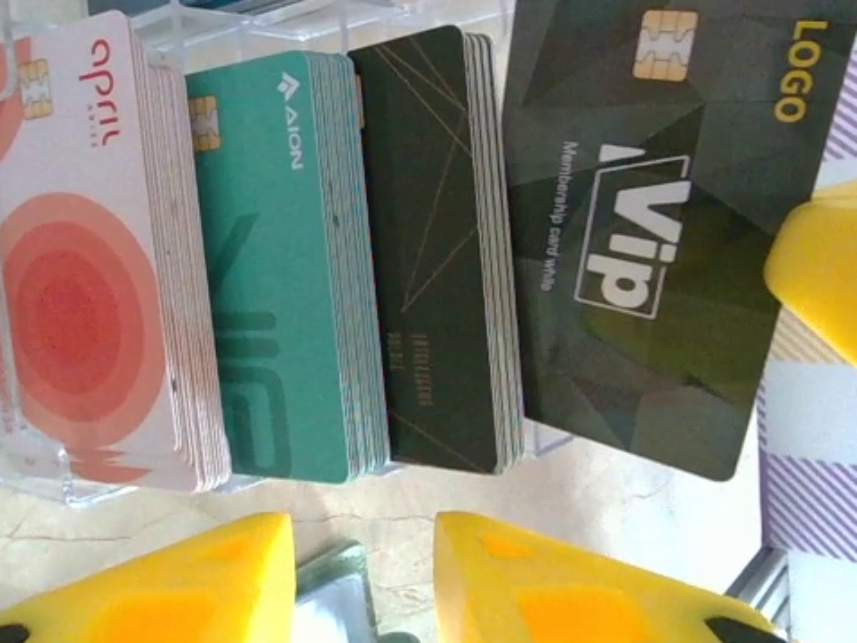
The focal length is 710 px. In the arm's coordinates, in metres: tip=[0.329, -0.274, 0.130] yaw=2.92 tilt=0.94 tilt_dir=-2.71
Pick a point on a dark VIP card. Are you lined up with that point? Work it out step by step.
Dark VIP card: at (656, 209)
Spot straight below the gripper: (74, 466)
Offset right in the picture ~ 0.055 m
Offset up in the picture ~ 0.049 m
Picture right, in the arm's axes = (cos(yaw), sin(yaw)) = (cos(2.92), sin(2.92)) = (-0.976, 0.220)
Picture up, in the arm's axes = (-sin(yaw), cos(yaw)) = (-0.220, -0.976)
Move = offset right * picture right + offset up * picture up = 0.055 * (-0.976, 0.220) + 0.049 * (-0.220, -0.976) = (-0.064, -0.036) m
Goal = tip + move = (0.329, -0.274) + (-0.064, -0.036) = (0.265, -0.310) m
Distance to move = sqrt((-0.064)**2 + (-0.036)**2) = 0.073 m
Lined up (within 0.02 m)? 0.073 >= 0.02, so no
